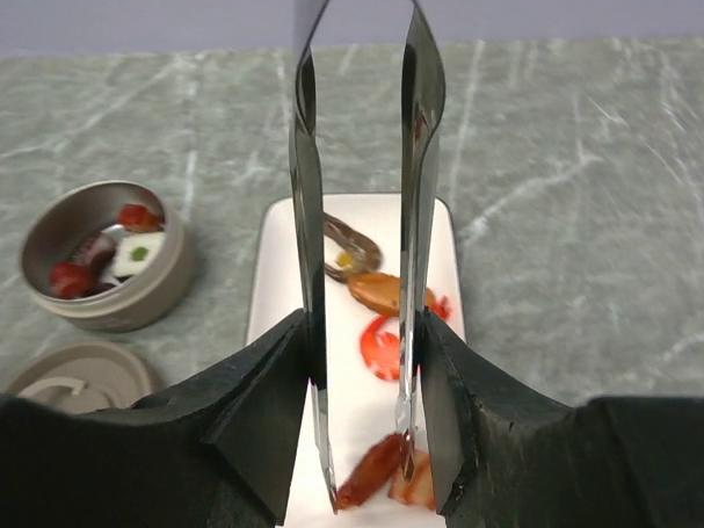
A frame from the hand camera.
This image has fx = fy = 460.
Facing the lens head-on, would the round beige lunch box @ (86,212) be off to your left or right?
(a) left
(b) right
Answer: b
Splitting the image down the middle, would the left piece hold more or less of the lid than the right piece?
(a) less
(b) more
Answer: b
